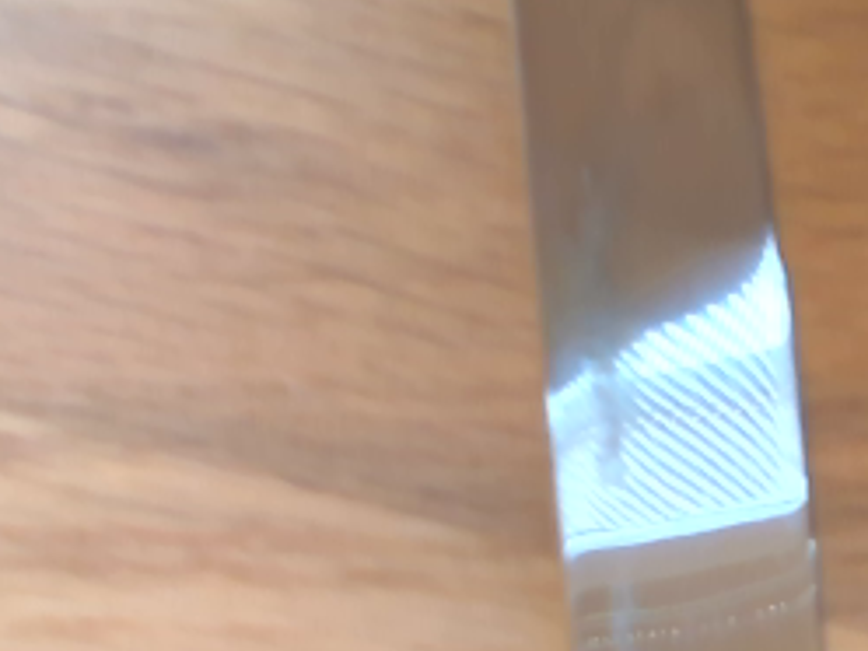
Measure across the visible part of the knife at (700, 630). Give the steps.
Physical size ≈ 1.7 cm
Opposite edges: (571, 639), (815, 623)
Apparent size = √((815 - 571)² + (639 - 623)²) = 245 px
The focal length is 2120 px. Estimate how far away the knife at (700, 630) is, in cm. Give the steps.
Distance = focal length × physical size / apparent size = 2120 × 1.7 / 245 = 14.7 cm
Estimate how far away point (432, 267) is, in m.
0.144
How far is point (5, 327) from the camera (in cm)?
14.4
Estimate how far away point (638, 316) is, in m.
0.144
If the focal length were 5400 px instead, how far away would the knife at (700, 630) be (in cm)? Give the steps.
Distance = focal length × physical size / apparent size = 5400 × 1.7 / 245 = 37.5 cm
